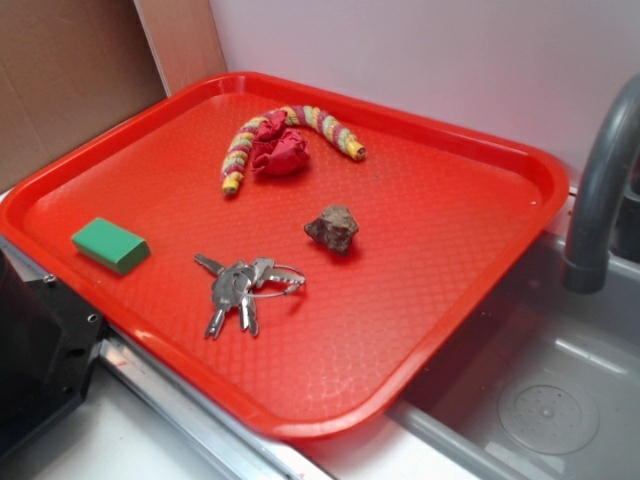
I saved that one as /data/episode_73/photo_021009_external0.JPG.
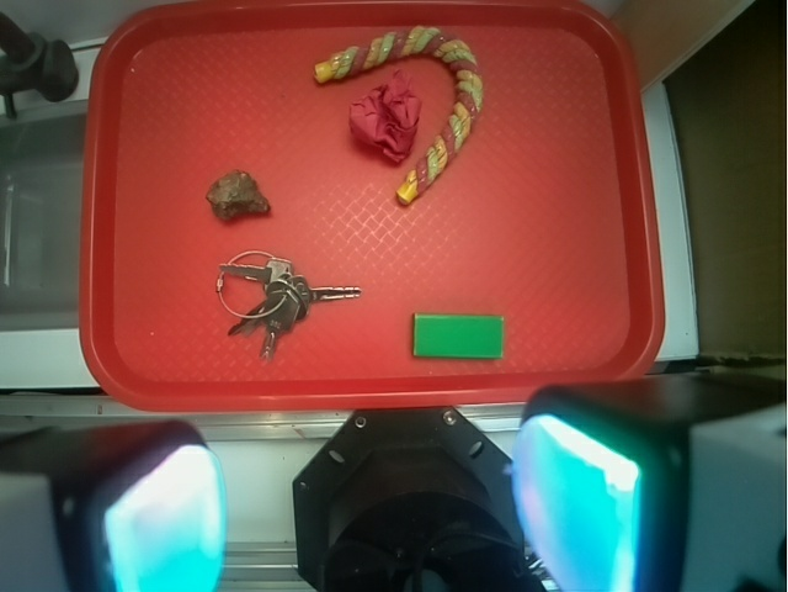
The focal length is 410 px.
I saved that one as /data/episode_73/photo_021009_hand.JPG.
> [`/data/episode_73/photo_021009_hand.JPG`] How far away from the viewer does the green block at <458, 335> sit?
approximately 277 millimeters
